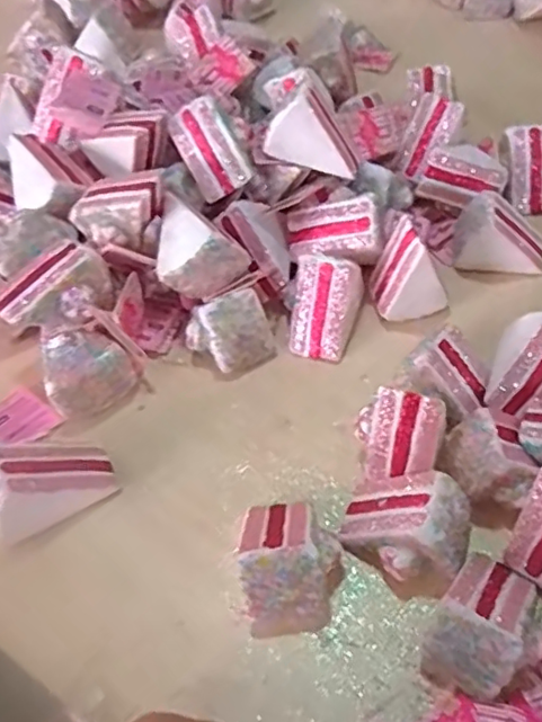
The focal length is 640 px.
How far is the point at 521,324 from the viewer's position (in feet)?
1.689

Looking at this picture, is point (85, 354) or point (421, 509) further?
point (85, 354)

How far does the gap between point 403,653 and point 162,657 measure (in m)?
0.167

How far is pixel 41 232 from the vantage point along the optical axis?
0.621 meters

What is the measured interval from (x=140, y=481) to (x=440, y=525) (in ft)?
0.837

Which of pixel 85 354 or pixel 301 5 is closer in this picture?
pixel 85 354

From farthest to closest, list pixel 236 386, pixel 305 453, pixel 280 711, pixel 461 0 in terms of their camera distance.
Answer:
1. pixel 461 0
2. pixel 236 386
3. pixel 305 453
4. pixel 280 711

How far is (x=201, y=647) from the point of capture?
0.453m

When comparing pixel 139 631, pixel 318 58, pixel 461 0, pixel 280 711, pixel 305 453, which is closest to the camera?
pixel 280 711

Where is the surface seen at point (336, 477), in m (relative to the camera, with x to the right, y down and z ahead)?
(0.054, 0.094, 0.511)

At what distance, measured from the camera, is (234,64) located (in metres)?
0.728

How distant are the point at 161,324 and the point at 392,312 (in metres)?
0.220

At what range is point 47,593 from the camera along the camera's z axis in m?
0.502

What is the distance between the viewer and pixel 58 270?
57.5cm

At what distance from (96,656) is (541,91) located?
0.876m

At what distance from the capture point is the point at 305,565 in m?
0.415

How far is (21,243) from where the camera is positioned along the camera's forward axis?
61.4 cm

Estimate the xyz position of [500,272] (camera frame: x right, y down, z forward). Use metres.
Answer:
(0.236, -0.091, 0.629)

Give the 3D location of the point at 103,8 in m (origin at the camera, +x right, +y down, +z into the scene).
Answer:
(-0.230, -0.497, 0.955)

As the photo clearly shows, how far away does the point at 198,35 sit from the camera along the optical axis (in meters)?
0.743

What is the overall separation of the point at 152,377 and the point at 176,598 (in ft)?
0.690

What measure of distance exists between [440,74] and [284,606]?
0.595 m

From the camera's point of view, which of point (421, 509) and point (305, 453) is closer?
point (421, 509)
